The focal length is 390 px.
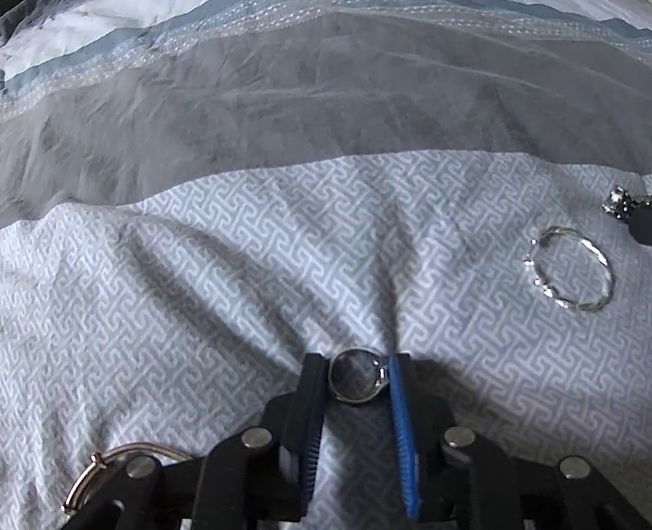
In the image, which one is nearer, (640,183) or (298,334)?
(298,334)

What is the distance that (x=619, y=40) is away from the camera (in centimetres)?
26.1

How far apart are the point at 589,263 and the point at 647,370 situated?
50 mm

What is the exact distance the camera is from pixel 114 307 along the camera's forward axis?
122 millimetres

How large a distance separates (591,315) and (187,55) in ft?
0.93

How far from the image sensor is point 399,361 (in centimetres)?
10.7

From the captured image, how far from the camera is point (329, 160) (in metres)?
0.15

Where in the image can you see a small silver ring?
(357, 382)

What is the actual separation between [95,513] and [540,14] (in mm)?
454

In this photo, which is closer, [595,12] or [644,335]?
[644,335]

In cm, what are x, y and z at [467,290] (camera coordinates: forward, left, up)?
(12.2, -4.7, -0.9)

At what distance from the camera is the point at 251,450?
75mm

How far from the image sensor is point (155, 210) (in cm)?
14.7

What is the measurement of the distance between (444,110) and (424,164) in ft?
0.14

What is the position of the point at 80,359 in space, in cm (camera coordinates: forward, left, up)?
(11.2, 8.7, -3.2)

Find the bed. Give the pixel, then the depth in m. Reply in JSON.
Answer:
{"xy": [301, 107], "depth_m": 0.177}

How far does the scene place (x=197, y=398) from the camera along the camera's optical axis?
10.4 centimetres

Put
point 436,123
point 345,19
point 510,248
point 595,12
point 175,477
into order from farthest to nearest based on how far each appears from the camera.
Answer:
point 595,12 > point 345,19 > point 436,123 > point 510,248 > point 175,477

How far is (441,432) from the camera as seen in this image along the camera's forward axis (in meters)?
0.08
